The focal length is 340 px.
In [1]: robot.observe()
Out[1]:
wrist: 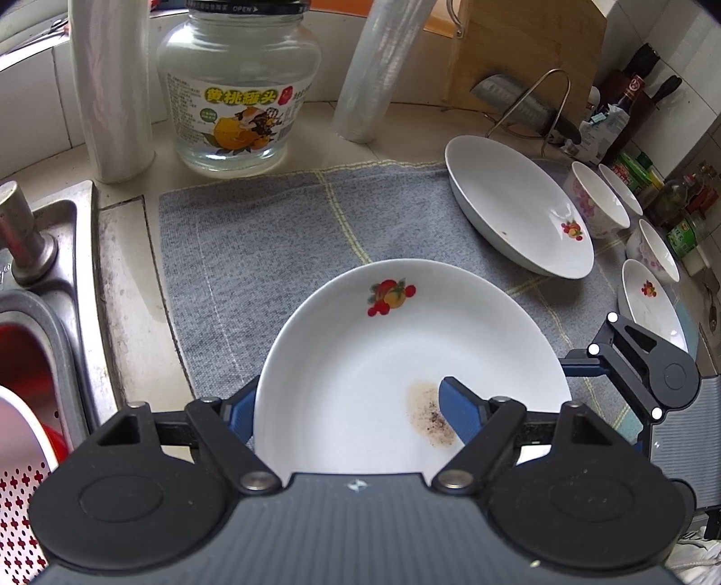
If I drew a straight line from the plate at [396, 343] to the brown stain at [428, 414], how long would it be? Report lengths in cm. 4.3
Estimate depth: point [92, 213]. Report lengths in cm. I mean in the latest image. 17.5
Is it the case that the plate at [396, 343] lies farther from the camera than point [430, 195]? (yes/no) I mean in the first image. No.
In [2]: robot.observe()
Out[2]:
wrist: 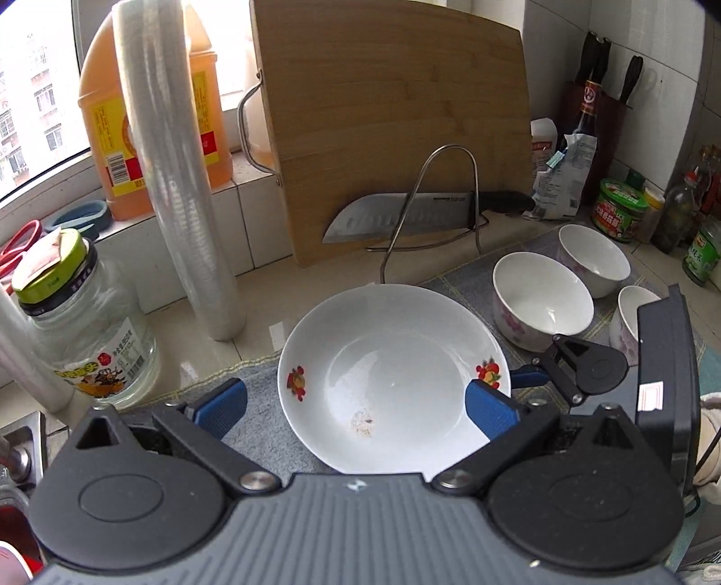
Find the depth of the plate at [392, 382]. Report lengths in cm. 27.9
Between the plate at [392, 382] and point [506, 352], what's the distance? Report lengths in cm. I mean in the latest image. 12.3
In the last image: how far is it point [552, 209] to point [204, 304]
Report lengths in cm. 51.4
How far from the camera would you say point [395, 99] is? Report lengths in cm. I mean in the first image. 37.3
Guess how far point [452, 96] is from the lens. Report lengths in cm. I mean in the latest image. 30.5
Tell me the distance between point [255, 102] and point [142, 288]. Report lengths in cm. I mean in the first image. 13.2
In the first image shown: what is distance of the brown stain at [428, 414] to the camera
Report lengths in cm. 17.1
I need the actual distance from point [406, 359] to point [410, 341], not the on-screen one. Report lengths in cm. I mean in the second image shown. 1.9
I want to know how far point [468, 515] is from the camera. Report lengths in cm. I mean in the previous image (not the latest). 4.9
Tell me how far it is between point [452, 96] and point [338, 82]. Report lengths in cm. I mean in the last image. 13.9
